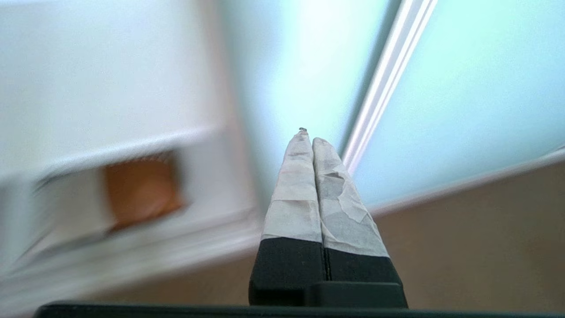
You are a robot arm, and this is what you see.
the cushion located at x=141, y=190 depth value: 79 cm.
deeper object, pixel x=469, y=243 vs pixel x=136, y=187: Pixel x=469, y=243.
d(pixel x=446, y=247, the cushion located at x=141, y=190): 97 cm.
closer to viewer pixel x=56, y=282 vs pixel x=446, y=247: Pixel x=56, y=282.
